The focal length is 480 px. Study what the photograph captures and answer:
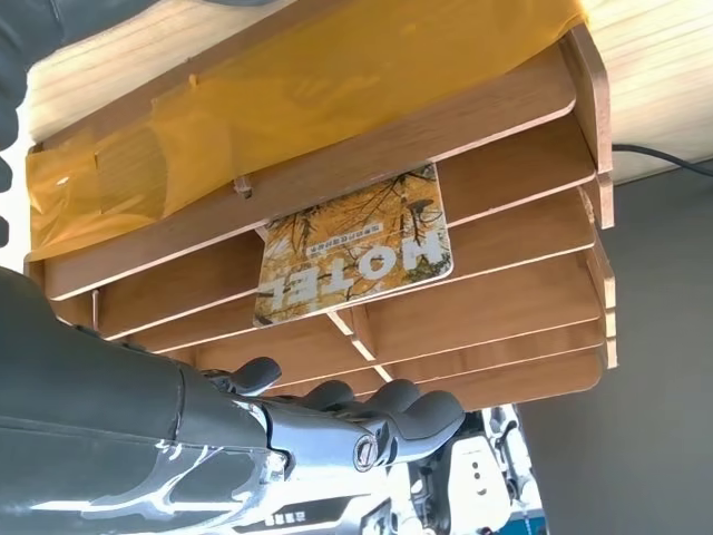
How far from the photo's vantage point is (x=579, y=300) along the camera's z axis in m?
0.202

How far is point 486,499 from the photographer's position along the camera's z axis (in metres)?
2.006

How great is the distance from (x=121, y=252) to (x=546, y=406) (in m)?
0.244

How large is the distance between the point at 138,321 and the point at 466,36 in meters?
0.164

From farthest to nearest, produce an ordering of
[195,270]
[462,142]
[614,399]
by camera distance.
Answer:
[614,399], [195,270], [462,142]

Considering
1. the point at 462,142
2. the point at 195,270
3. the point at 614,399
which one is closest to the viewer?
the point at 462,142

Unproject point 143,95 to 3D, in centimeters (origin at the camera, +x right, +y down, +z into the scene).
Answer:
(-8.2, -6.6, 18.1)

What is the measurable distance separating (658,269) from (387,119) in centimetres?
25.0

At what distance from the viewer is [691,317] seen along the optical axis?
288mm

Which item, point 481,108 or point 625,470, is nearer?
point 481,108

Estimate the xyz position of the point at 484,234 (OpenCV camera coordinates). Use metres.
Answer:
(0.046, -0.012, 0.177)

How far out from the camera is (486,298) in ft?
0.712

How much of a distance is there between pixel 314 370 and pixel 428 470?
6.848 feet

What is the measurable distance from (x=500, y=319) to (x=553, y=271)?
0.099 ft

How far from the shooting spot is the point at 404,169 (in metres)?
0.136

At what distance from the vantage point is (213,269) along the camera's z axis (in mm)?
190

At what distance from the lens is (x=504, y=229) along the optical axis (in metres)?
0.174

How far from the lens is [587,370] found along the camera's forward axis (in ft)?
0.774

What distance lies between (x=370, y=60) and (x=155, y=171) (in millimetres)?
85

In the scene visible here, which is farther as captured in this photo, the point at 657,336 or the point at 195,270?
the point at 657,336

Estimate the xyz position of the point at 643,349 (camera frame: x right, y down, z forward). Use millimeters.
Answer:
(167, 48, 286)

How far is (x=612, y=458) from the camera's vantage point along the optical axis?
0.264 m
